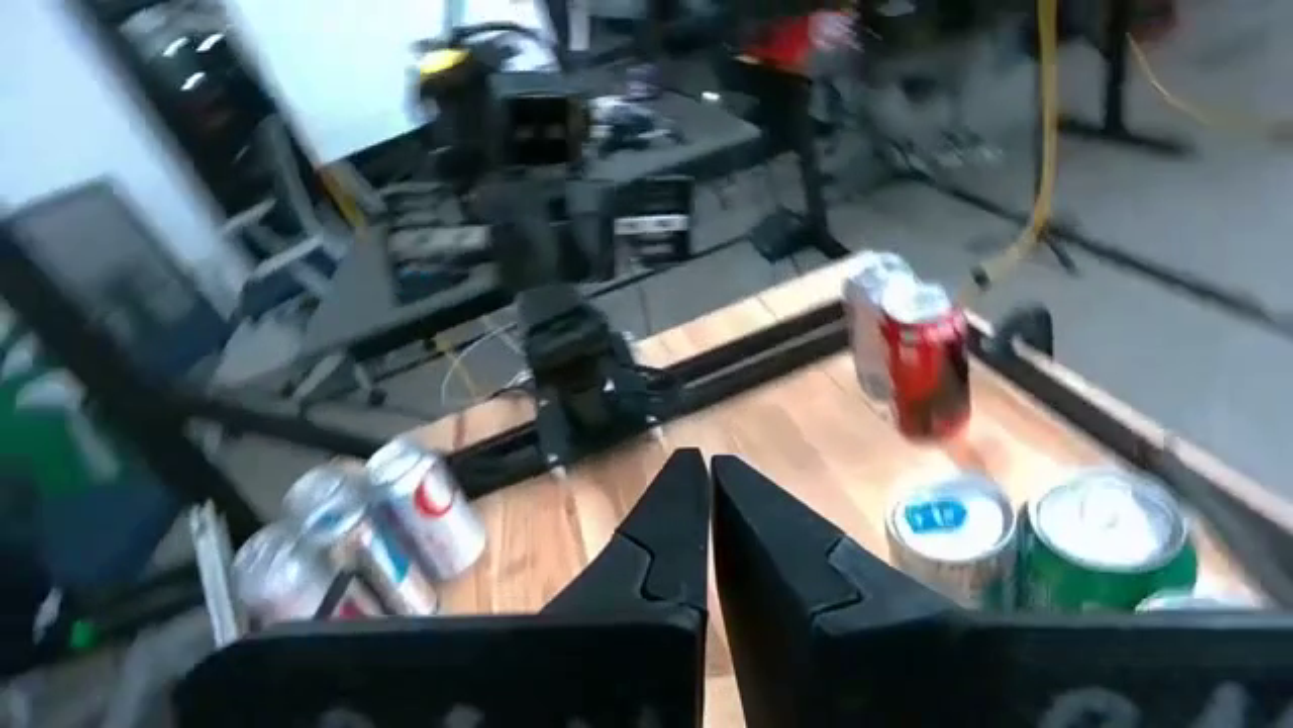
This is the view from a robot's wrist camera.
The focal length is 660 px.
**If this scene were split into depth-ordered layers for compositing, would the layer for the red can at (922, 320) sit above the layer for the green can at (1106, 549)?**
No.

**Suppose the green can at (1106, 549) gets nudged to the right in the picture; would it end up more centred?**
No.

